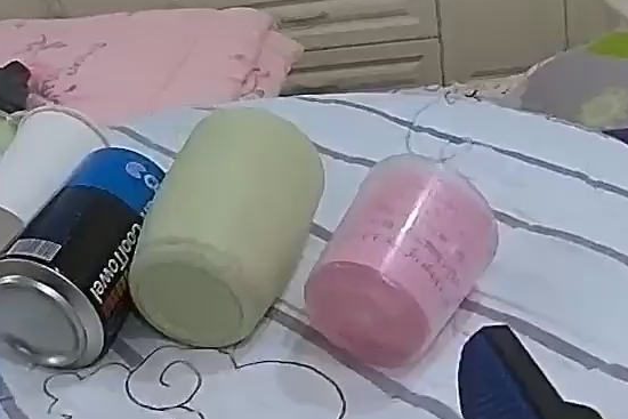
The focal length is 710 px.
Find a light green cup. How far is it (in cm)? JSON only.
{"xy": [233, 210], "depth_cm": 30.4}
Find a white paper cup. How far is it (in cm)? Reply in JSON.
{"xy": [55, 137], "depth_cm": 42.6}
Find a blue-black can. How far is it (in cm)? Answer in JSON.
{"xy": [55, 297], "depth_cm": 29.0}
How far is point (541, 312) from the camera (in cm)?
27.7
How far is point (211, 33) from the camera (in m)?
1.49
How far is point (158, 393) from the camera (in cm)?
28.4
